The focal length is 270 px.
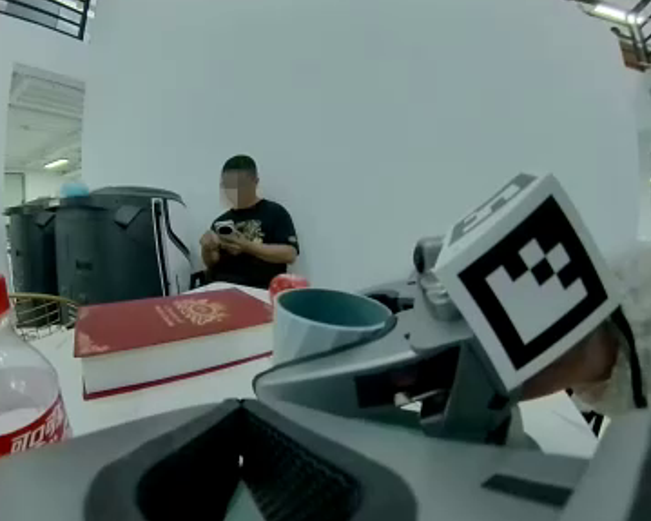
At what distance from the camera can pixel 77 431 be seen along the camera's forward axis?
0.475ft

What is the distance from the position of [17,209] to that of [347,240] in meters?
2.057

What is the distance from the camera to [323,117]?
1341mm

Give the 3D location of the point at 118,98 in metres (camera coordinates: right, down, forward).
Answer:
(-1.561, -1.362, 1.590)

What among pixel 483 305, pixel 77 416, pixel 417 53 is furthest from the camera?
pixel 417 53

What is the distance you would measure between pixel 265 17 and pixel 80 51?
2.042 meters

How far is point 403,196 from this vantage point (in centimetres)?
132.6

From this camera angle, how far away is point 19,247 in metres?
1.027

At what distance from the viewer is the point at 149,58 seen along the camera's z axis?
148.9 centimetres

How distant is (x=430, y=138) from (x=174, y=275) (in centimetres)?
144.1

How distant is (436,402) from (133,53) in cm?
268.5

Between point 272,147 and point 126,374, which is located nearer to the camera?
point 126,374

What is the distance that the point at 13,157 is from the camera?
2.759 meters

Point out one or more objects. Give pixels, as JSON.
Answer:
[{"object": "cup", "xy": [329, 325]}]

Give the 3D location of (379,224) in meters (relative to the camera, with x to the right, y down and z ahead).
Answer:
(0.264, -0.173, 1.362)

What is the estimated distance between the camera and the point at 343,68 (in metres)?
1.285

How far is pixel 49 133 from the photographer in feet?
9.049
